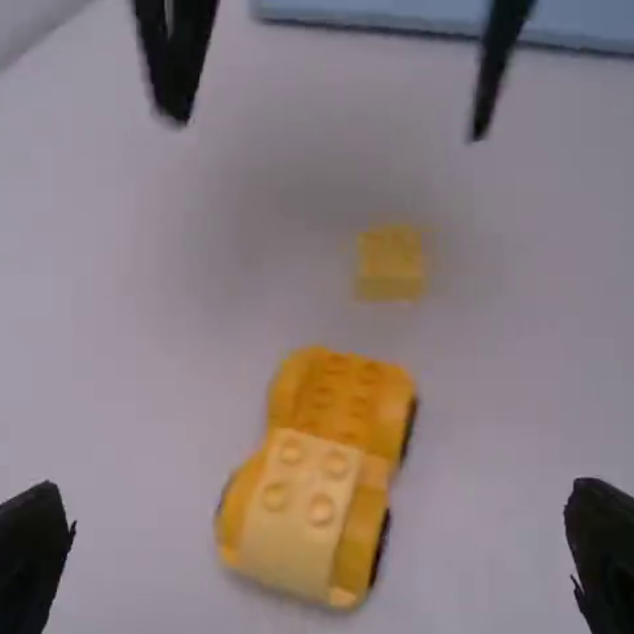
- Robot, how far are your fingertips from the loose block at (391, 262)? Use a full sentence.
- Measured at the fingertips, my distance to the loose block at (391, 262) is 17.9 cm.
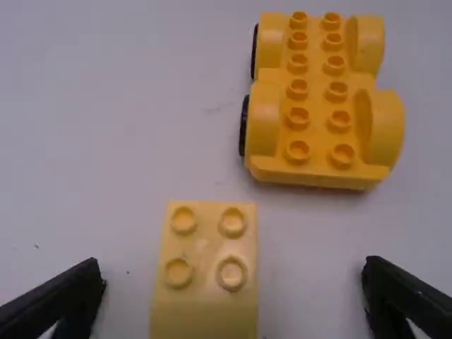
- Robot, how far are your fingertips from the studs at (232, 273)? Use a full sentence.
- Measured at the fingertips, my distance to the studs at (232, 273) is 1.8 cm.
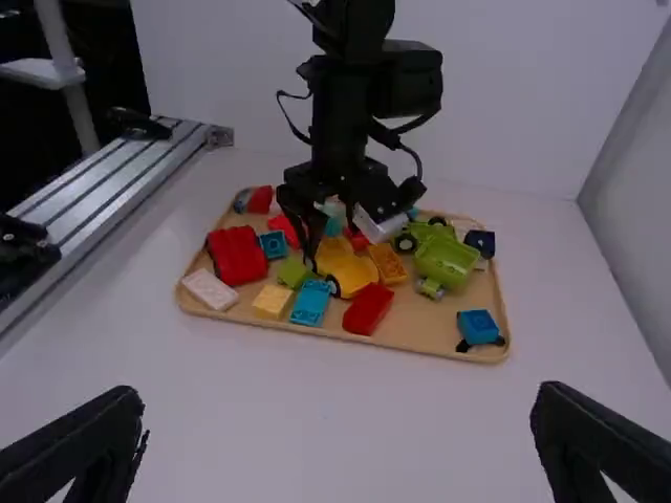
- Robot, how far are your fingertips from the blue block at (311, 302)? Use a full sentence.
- Measured at the fingertips, my distance to the blue block at (311, 302) is 35.8 cm.
